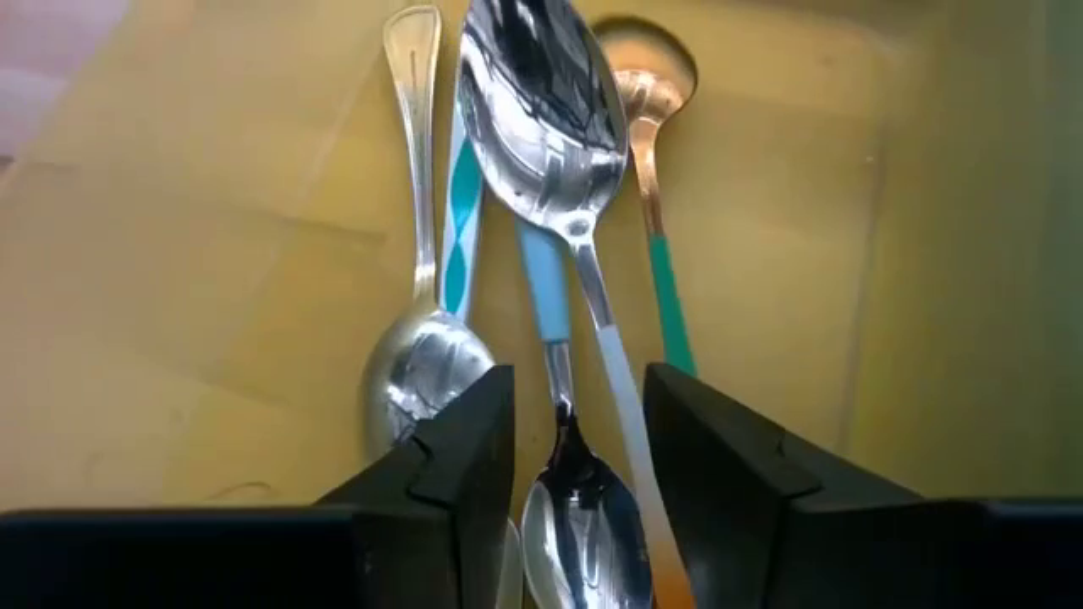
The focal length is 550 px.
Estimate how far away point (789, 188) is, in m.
0.165
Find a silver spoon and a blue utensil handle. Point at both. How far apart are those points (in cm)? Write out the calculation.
Silver spoon: at (544, 112), depth ≈ 14.6 cm
Blue utensil handle: at (538, 246), depth ≈ 14.9 cm
Offset across the image ≈ 3.5 cm
Depth offset = 14.9 - 14.6 = 0.3 cm
Total distance = sqrt(offset across the image^2 + depth offset^2) = sqrt(3.5^2 + 0.3^2) = 3.5 cm
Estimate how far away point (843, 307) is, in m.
0.149
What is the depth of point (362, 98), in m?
0.192
